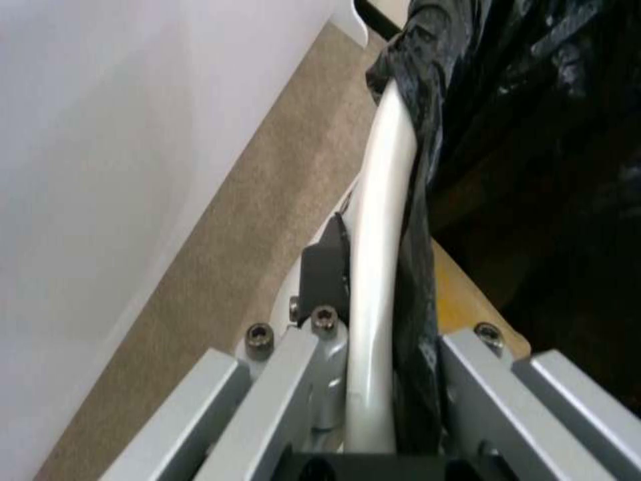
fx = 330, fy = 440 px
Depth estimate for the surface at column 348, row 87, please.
Its depth is about 941 mm.
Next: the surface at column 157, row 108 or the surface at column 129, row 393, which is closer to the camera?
It's the surface at column 157, row 108.
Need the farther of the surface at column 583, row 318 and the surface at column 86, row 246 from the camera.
Looks like the surface at column 86, row 246.
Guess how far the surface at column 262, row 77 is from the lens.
The surface at column 262, row 77 sits about 594 mm away.
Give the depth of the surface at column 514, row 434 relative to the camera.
The depth is 67 mm.
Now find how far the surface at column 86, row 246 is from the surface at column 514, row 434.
Just about 341 mm.
